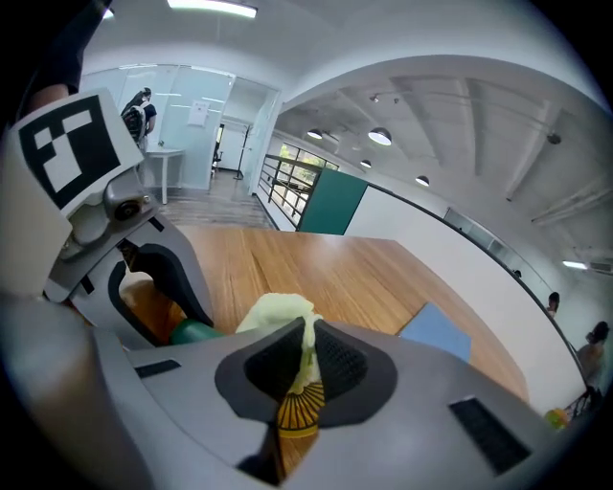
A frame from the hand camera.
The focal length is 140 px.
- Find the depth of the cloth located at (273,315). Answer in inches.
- It's about 4.6 inches away.
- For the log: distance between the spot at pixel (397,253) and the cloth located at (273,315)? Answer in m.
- About 0.588 meters apart.
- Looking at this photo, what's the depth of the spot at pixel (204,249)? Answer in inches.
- About 8.2 inches.
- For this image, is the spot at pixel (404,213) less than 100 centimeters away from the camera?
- yes
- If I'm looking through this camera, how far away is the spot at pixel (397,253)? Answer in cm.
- 55.1 centimeters or so.
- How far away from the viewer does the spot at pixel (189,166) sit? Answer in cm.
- Around 215.3 centimeters.
